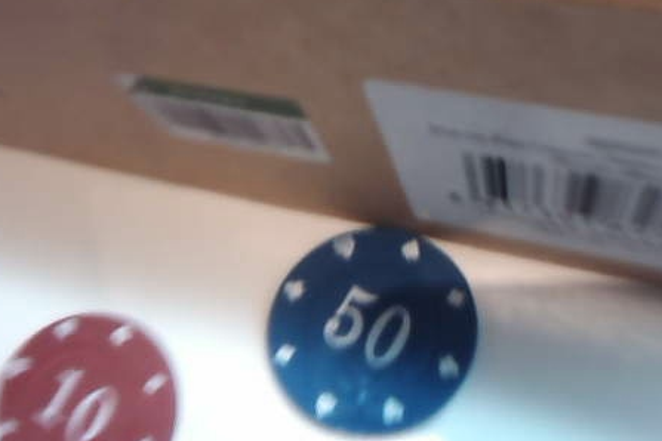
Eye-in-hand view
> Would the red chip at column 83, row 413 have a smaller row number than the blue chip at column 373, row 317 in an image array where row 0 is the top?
no
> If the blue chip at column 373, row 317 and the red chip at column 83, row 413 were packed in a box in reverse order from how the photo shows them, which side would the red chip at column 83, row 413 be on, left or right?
right
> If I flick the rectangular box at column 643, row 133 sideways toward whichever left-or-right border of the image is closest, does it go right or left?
right
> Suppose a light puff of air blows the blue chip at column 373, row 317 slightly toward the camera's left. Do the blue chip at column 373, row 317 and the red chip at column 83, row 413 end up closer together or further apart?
closer together
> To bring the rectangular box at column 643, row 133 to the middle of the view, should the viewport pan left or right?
right
